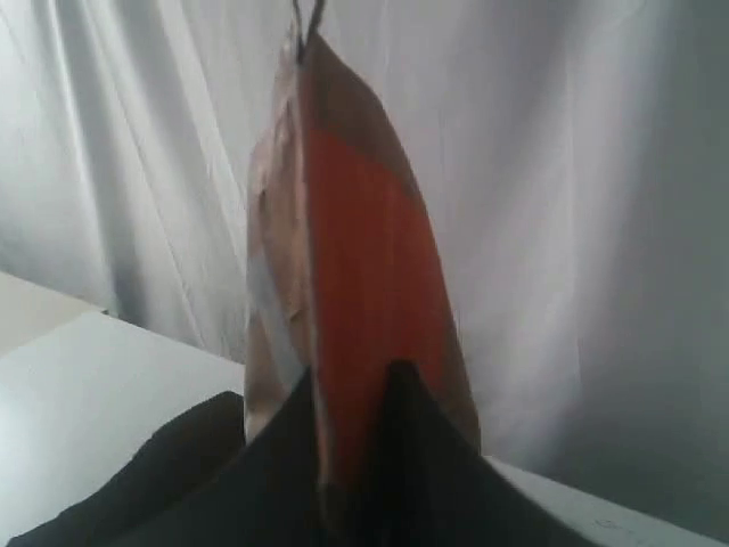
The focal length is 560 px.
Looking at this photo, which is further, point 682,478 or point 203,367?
point 203,367

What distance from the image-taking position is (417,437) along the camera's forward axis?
86 mm

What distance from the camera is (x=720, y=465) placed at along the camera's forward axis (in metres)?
0.557

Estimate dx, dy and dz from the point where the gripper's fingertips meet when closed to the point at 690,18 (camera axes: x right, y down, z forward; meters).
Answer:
(0.247, -0.205, 0.305)

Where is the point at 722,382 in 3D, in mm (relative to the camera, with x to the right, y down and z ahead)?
(335, 124, 528)

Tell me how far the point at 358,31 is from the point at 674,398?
0.494 m

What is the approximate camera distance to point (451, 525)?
0.063 meters

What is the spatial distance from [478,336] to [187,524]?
0.632 m

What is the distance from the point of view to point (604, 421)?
0.615 meters

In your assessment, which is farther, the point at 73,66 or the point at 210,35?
the point at 73,66

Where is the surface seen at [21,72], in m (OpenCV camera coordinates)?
(-0.628, -0.325, 1.039)

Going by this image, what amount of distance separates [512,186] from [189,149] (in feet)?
1.633

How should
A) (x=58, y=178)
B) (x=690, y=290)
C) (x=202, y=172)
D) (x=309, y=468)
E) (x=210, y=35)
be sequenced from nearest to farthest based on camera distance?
(x=309, y=468)
(x=690, y=290)
(x=210, y=35)
(x=202, y=172)
(x=58, y=178)

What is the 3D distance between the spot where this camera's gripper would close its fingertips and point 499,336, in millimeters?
559

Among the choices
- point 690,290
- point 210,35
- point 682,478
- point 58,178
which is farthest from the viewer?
point 58,178

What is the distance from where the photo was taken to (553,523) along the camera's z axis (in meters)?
0.065

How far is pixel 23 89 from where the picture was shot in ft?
3.477

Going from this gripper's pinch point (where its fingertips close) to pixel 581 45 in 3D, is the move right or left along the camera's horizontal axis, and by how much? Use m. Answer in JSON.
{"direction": "right", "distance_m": 0.184}

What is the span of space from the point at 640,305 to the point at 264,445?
21.32 inches

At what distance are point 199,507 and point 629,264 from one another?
0.541 meters

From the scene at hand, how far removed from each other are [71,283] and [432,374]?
136.9 cm

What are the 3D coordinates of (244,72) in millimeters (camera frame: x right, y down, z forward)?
(-148, -221, 702)

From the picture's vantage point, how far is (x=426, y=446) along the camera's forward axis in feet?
0.272

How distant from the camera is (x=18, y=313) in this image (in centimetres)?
116.5

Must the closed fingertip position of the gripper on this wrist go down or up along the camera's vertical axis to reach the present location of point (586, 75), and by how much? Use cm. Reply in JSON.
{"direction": "up", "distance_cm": 18.1}

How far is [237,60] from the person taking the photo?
69.9cm
